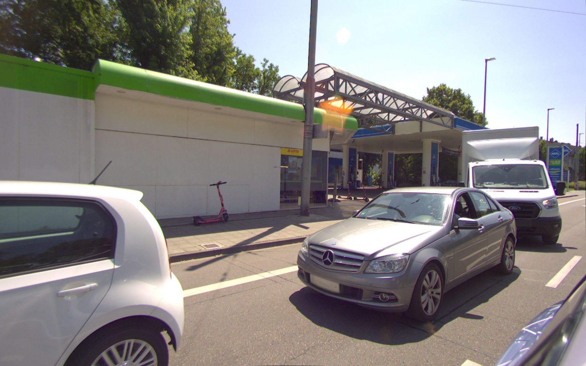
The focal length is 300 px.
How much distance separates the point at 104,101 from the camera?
313 inches

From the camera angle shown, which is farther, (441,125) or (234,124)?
(441,125)

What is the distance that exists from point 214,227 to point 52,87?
4.98 m

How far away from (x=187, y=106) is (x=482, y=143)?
958 centimetres

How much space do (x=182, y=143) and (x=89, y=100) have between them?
2.58 meters

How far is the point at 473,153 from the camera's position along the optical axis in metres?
10.1

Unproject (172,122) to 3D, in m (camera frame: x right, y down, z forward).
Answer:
(-3.49, -1.65, 9.08)

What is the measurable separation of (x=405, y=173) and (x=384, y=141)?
111ft

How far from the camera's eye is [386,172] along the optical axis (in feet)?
123

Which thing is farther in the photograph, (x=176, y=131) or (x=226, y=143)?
(x=226, y=143)

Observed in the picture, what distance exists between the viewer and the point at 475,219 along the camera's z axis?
3811mm

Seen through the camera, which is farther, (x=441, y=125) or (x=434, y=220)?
(x=441, y=125)

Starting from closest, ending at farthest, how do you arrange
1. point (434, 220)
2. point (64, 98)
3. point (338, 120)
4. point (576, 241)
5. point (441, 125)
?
point (434, 220)
point (64, 98)
point (576, 241)
point (338, 120)
point (441, 125)

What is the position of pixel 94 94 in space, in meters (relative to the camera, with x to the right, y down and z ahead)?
(-4.92, -2.08, 7.67)

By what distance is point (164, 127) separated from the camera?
8922 millimetres

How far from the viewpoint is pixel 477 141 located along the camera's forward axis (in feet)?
33.1

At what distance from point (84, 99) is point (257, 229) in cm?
537

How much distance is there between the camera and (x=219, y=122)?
396 inches

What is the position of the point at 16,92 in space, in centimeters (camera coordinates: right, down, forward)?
(-601, -184, 669)

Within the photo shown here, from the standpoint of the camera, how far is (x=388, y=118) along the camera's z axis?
19.2 m

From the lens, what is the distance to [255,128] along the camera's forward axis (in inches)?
431

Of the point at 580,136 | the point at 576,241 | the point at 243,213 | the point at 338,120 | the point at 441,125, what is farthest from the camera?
the point at 580,136

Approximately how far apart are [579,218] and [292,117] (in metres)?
12.9
